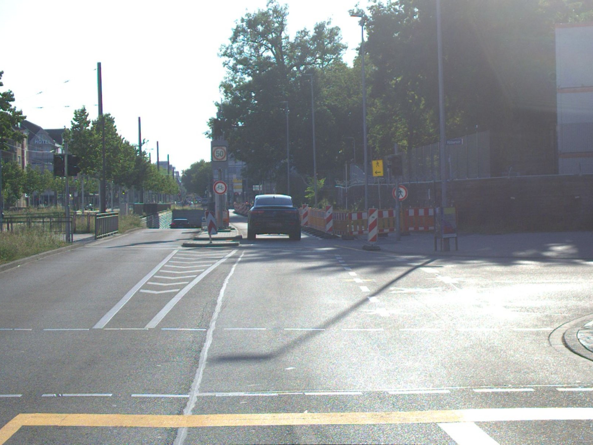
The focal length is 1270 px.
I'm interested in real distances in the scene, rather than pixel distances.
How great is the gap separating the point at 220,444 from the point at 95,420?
1212mm

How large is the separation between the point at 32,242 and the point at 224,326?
69.1ft

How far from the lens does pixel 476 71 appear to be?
68.6 m

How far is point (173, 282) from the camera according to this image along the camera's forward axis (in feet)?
77.3

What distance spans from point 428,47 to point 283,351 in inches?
2246

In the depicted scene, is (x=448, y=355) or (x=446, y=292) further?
(x=446, y=292)

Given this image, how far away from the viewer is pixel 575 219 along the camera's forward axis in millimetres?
47518

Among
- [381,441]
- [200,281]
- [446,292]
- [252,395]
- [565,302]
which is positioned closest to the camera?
[381,441]

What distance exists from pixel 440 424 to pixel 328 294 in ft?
37.2

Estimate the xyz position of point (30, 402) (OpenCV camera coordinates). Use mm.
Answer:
(-2057, 1380, 9876)

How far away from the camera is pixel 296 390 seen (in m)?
10.6

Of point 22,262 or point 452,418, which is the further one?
point 22,262

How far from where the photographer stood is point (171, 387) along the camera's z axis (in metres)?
10.6

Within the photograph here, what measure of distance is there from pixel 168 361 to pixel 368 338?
2.95 metres

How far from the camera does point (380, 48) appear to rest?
73702 mm

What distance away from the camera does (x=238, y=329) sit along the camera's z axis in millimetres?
15143

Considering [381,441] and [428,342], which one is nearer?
[381,441]

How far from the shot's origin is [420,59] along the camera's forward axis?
224 feet

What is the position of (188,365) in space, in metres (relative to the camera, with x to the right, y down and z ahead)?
(-1.02, 1.33, 11.99)

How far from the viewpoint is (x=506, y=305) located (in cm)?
1846

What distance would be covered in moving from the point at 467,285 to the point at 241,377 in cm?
1141

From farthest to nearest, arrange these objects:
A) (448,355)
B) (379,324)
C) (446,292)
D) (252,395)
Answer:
(446,292)
(379,324)
(448,355)
(252,395)

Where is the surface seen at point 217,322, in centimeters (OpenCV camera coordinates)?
(-100, 125, 1603)
